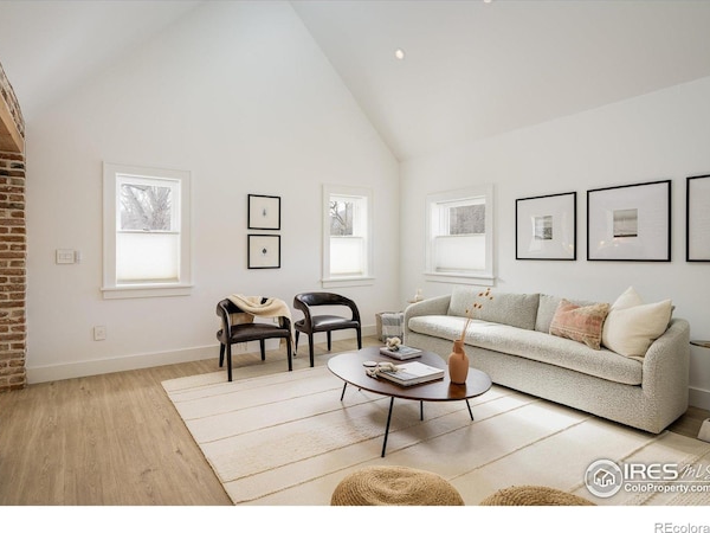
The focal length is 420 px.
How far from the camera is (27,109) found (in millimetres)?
3504

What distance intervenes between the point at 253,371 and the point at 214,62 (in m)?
3.34

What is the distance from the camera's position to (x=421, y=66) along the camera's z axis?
180 inches

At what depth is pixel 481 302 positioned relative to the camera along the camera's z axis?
450 centimetres

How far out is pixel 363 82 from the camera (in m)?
5.27

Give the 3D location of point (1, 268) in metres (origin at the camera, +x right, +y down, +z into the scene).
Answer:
(-3.04, 0.02, 3.58)

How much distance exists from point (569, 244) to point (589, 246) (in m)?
0.20

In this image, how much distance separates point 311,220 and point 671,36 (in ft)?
12.5

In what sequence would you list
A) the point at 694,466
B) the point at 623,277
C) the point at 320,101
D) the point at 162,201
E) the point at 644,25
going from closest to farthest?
the point at 694,466
the point at 644,25
the point at 623,277
the point at 162,201
the point at 320,101

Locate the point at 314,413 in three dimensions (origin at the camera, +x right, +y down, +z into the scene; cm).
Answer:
(-30, 108, 308)

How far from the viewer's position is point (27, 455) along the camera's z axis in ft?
7.98

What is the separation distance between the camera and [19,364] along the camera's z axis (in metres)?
3.64

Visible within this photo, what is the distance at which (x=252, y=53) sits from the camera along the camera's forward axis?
4783 millimetres

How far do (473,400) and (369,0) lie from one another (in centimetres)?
393

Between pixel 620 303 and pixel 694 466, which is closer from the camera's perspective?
pixel 694 466

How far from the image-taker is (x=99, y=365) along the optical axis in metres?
4.05

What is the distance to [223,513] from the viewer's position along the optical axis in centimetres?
106

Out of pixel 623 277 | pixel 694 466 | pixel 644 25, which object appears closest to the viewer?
pixel 694 466

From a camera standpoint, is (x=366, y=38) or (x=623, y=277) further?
(x=366, y=38)

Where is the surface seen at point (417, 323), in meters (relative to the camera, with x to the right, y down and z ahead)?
(0.67, 0.62, 4.53)

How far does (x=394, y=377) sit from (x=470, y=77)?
3.31 metres

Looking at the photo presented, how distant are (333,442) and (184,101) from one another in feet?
12.3

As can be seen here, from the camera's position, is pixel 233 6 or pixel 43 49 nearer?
pixel 43 49
